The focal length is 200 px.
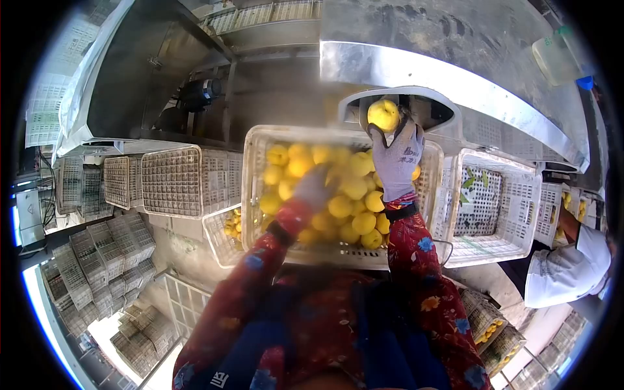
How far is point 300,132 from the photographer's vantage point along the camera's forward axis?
48.1 cm

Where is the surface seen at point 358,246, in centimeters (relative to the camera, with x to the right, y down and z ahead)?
(13.2, 16.4, 63.2)

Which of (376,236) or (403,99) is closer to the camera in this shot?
(403,99)

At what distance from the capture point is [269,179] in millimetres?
596

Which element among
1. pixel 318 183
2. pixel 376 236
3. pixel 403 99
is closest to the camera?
pixel 403 99

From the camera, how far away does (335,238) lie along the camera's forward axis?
24.85 inches

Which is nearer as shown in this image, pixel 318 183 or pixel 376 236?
pixel 318 183

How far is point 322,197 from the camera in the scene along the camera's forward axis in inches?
16.66

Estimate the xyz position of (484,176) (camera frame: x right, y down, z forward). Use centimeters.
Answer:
(81.0, -9.4, 71.5)

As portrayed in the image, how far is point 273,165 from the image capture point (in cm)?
59.3

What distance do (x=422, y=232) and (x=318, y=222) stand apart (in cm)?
33.1

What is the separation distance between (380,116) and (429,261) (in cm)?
27.4

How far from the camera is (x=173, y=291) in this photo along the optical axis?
5.872ft

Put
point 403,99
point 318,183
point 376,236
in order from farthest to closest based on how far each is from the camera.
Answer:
point 376,236 > point 318,183 > point 403,99

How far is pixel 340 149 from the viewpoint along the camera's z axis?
54.2 cm

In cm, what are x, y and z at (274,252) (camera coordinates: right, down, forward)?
(-8.2, 10.8, 36.5)

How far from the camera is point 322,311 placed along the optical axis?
272 millimetres

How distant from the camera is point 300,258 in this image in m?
0.511

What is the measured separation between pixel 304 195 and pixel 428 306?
0.327m

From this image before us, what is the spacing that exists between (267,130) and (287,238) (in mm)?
276

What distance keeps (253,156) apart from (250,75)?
3.275ft

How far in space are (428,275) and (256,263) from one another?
12.32 inches
